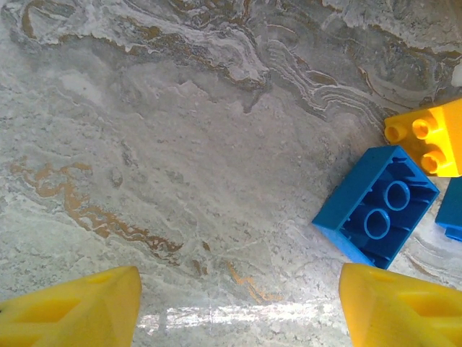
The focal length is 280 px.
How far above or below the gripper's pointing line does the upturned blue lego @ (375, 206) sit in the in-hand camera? 0.005 m up
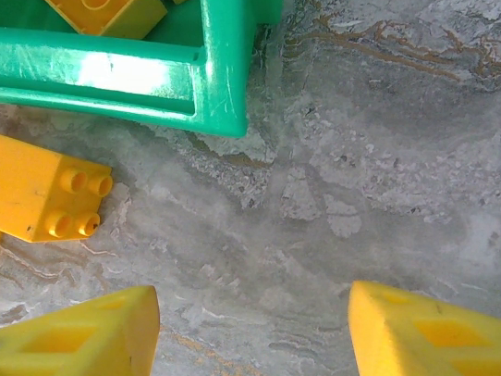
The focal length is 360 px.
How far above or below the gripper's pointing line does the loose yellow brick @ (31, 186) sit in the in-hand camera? 0.012 m up
